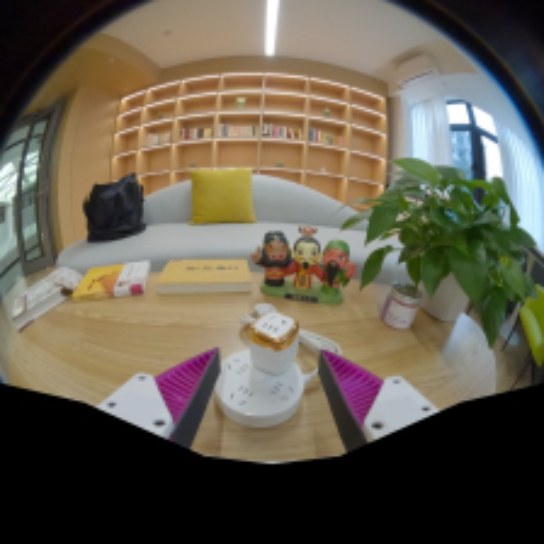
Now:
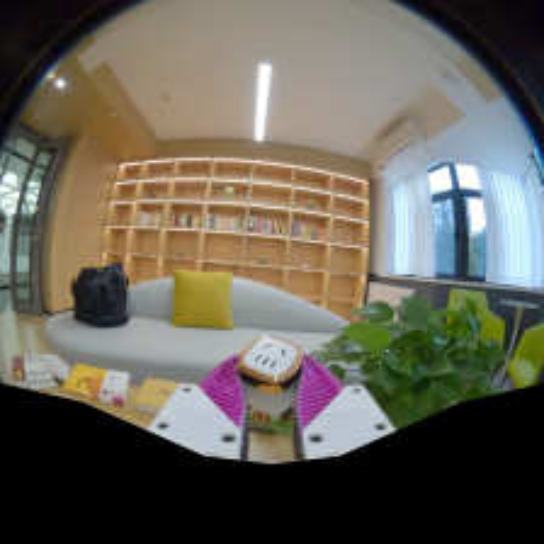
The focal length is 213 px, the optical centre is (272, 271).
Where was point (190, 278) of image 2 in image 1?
[209, 175]
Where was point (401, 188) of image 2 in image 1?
[419, 110]
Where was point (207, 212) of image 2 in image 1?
[219, 122]
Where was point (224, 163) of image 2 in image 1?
[234, 78]
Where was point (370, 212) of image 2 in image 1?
[388, 126]
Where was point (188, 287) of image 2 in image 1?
[207, 184]
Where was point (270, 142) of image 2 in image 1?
[282, 56]
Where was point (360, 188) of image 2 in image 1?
[377, 103]
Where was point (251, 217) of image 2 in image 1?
[265, 124]
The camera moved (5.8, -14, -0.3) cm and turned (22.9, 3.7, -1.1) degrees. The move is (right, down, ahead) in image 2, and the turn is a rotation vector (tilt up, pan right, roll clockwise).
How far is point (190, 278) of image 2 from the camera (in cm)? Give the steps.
In image 1: (209, 175)
Lens distortion: too large to triangulate
Depth by eye ≈ 128.4 cm
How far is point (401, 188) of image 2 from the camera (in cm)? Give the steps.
In image 1: (419, 110)
Lens distortion: too large to triangulate
Depth by eye ≈ 255.3 cm
